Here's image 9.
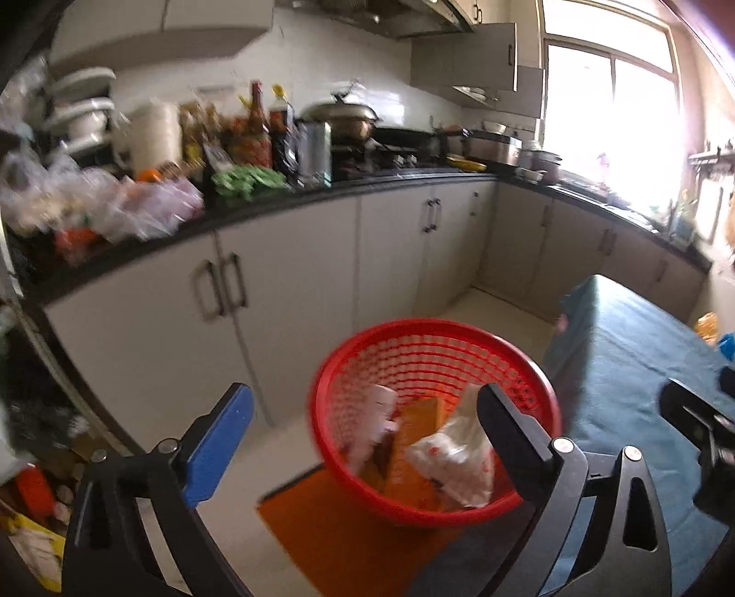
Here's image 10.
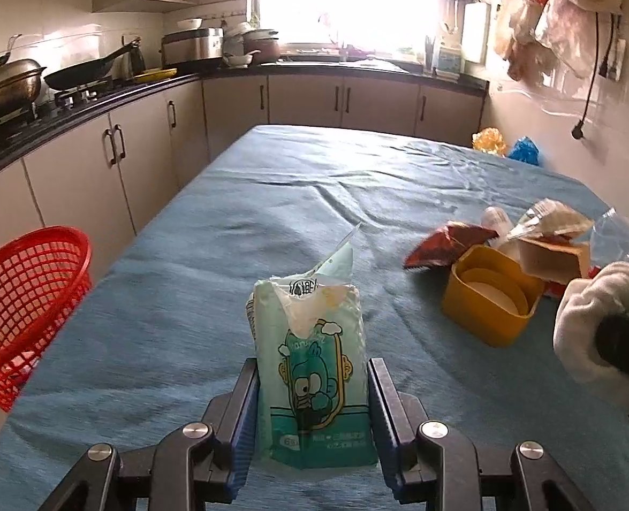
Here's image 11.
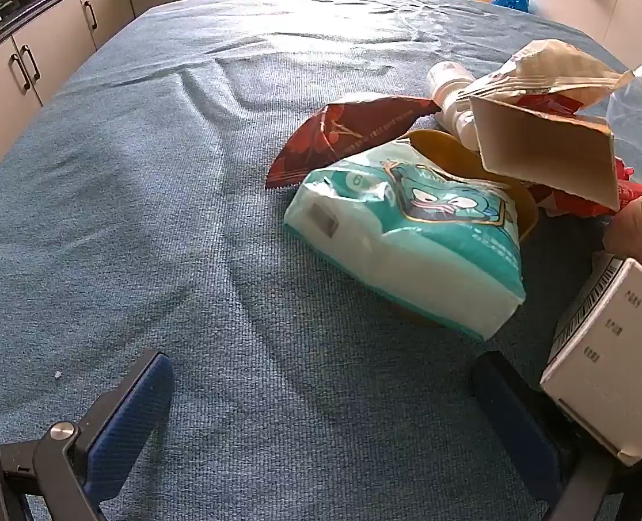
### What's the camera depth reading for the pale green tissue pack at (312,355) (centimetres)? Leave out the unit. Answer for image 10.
11.0

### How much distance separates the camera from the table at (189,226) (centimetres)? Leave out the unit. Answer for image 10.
28.5

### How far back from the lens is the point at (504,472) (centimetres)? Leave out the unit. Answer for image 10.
5.8

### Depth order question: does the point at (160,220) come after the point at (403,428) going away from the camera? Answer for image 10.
Yes

